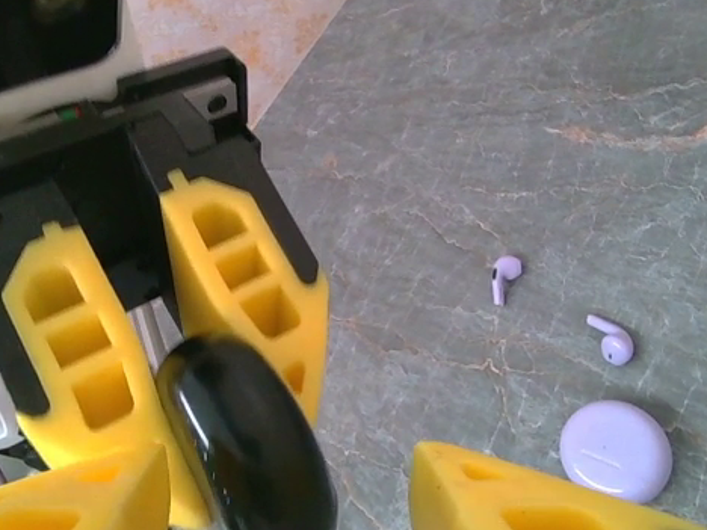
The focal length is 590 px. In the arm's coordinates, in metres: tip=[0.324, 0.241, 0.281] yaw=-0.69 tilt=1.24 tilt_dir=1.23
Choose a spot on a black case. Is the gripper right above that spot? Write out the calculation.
Black case: pixel (248, 456)
Going straight down, the gripper lands at: (294, 470)
Offset right in the image: about -0.005 m
Offset up in the image: about 0.002 m
Image right, in the arm's axes = (cos(yaw), sin(yaw)) = (cos(-0.69), sin(-0.69)) = (0.771, -0.637)
Image up, in the arm's axes = (-sin(yaw), cos(yaw)) = (0.637, 0.771)
Move = offset right * image right + offset up * image up = -0.005 * (0.771, -0.637) + 0.002 * (0.637, 0.771) = (-0.003, 0.005) m
Target = tip + move = (0.324, 0.241) + (-0.003, 0.005) = (0.321, 0.246) m
Length of the move = sqrt((-0.003)^2 + 0.005^2) = 0.006 m
Lined up (within 0.02 m)? 0.006 < 0.02, so yes
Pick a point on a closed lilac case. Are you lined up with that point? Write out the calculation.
Closed lilac case: pixel (615, 447)
Going straight down, the gripper lands at: (294, 470)
Offset right in the image: about -0.018 m (as if seen from straight overhead; perspective puts the point's pixel right of the landing spot)
Offset up in the image: about 0.063 m
Image right, in the arm's axes = (cos(yaw), sin(yaw)) = (cos(-0.69), sin(-0.69)) = (0.771, -0.637)
Image up, in the arm's axes = (-sin(yaw), cos(yaw)) = (0.637, 0.771)
Move = offset right * image right + offset up * image up = -0.018 * (0.771, -0.637) + 0.063 * (0.637, 0.771) = (0.026, 0.060) m
Target = tip + move = (0.324, 0.241) + (0.026, 0.060) = (0.350, 0.301) m
Length of the move = sqrt(0.026^2 + 0.060^2) = 0.065 m
Lined up (within 0.02 m)? 0.065 >= 0.02, so no
